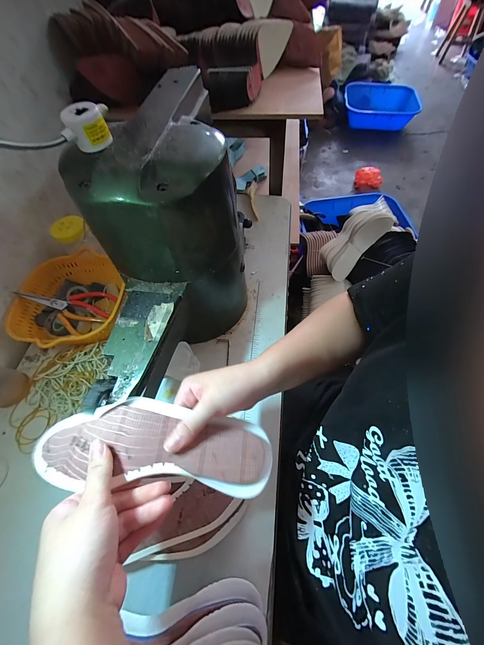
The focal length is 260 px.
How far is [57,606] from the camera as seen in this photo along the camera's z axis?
0.165 m

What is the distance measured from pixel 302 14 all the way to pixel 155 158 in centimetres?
101.8

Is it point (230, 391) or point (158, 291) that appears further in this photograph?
point (158, 291)

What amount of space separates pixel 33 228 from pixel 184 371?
0.443 m

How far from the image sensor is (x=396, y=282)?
0.904 feet

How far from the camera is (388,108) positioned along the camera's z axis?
1778 millimetres

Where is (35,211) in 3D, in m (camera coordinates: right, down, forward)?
(-0.436, -0.235, 0.549)

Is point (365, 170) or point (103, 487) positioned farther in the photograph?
point (365, 170)

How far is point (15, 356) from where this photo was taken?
1.618 feet

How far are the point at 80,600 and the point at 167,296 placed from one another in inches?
11.27

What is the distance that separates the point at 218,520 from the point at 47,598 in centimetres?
23.6

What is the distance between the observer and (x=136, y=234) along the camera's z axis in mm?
304

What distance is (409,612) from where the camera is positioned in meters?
0.165

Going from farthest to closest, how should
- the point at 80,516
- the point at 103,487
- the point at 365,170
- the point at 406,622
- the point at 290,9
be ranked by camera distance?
the point at 365,170, the point at 290,9, the point at 103,487, the point at 80,516, the point at 406,622

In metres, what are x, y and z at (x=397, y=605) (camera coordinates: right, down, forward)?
(0.103, 0.186, 0.173)

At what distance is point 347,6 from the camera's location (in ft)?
5.170

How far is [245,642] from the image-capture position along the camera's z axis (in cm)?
30.0

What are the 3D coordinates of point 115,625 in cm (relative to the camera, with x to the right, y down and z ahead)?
(-8.4, 20.2, 18.0)

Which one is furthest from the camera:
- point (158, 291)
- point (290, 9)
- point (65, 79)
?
point (290, 9)

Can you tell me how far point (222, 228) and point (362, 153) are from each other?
6.791 feet

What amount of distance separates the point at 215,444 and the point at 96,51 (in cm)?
78.8

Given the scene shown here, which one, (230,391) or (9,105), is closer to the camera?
(230,391)

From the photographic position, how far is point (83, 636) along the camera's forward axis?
0.522ft
